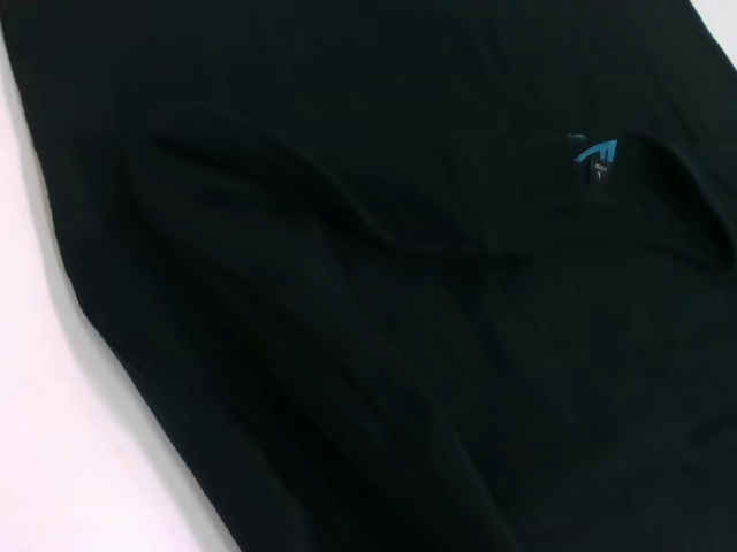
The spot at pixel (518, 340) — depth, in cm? 27.6 centimeters
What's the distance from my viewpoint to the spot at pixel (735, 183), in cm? 42.6 centimeters
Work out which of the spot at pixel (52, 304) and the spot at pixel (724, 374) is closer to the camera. the spot at pixel (52, 304)
